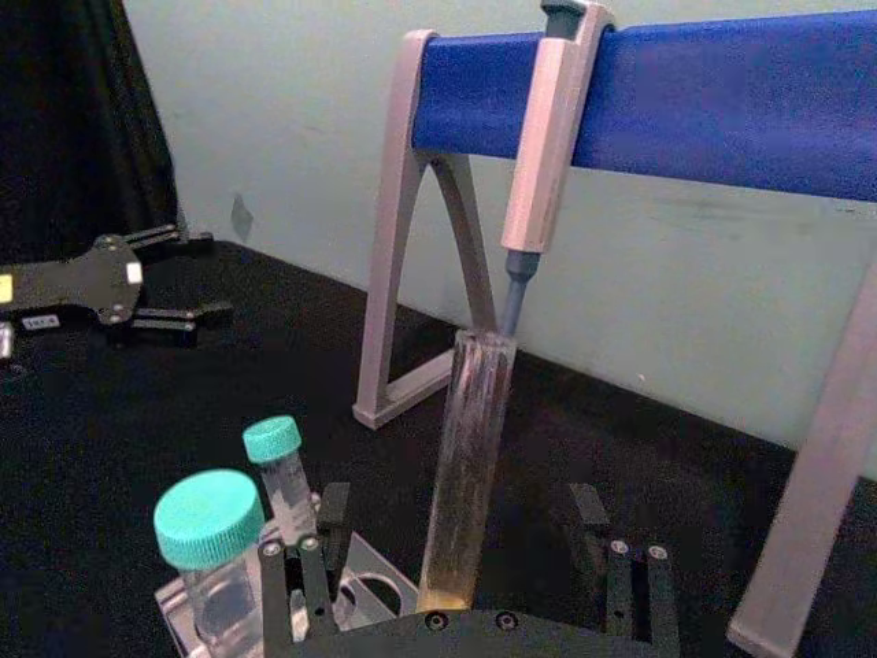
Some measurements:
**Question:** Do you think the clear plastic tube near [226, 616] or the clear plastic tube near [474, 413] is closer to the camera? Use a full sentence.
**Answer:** For the clear plastic tube near [226, 616] versus the clear plastic tube near [474, 413], closer to the camera is the clear plastic tube near [474, 413].

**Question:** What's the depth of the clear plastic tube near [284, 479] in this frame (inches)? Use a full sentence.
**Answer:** The clear plastic tube near [284, 479] is at a depth of 8.8 inches.

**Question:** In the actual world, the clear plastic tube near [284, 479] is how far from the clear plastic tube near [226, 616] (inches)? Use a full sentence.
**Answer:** The distance from the clear plastic tube near [284, 479] to the clear plastic tube near [226, 616] is 2.1 inches.

